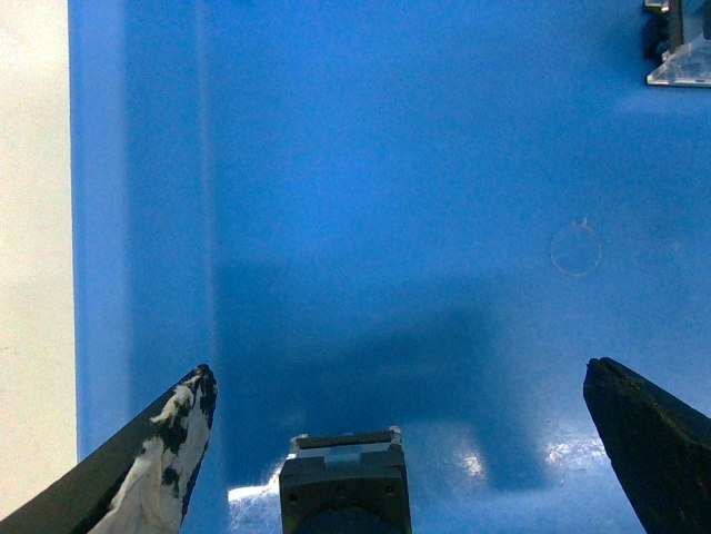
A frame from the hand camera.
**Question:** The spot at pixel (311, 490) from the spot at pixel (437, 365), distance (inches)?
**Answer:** Just about 2.2 in.

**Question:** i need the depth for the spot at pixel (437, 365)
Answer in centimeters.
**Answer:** 13.8 cm, roughly.

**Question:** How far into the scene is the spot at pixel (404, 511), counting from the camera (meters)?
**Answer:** About 0.098 m from the camera.

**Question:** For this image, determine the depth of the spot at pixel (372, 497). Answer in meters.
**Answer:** 0.098 m, roughly.

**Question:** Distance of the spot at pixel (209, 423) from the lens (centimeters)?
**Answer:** Somewhere near 9.7 cm.

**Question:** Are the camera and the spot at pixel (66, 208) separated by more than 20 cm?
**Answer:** No

